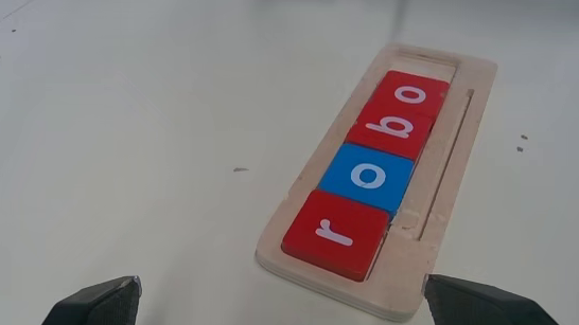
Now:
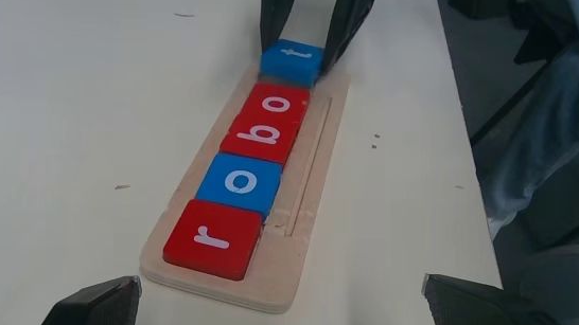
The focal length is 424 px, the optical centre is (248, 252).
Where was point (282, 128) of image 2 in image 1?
[416, 121]
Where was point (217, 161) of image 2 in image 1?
[343, 151]
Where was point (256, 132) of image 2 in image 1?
[386, 124]
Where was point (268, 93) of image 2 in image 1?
[402, 82]
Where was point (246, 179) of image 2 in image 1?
[374, 174]
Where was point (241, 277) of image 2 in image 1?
[362, 279]
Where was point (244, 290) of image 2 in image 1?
[365, 293]
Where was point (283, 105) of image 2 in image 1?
[418, 96]
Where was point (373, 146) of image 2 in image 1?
[520, 149]
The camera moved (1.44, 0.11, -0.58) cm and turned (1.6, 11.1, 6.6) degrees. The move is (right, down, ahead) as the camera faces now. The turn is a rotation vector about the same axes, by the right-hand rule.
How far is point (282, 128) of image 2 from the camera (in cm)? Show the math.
In image 1: (416, 121)
Lens distortion: small
With the camera's turn undone = (416, 121) rotated by (-1.6, -11.1, -6.6) degrees = (312, 127)
Parallax in x = 312 − 282 = 30 px
Pixels from centre = 312 − 248 = 64 px
Depth = (focal length × move right − pixels from centre × move ahead) / parallax = (424 × 1.44 − 64 × (-0.58)) / 30 = (610.56 − (-37.12)) / 30 = 647.68 / 30 = 21.6 cm
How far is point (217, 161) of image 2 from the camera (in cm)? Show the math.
In image 1: (343, 151)
Lens distortion: small
With the camera's turn undone = (343, 151) rotated by (-1.6, -11.1, -6.6) degrees = (248, 160)
Parallax in x = 248 − 217 = 31 px
Pixels from centre = 248 − 248 = 0 px
Depth = (focal length × move right − pixels from centre × move ahead) / parallax = (424 × 1.44 − 0 × (-0.58)) / 31 = (610.56 − 0) / 31 = 610.56 / 31 = 19.7 cm
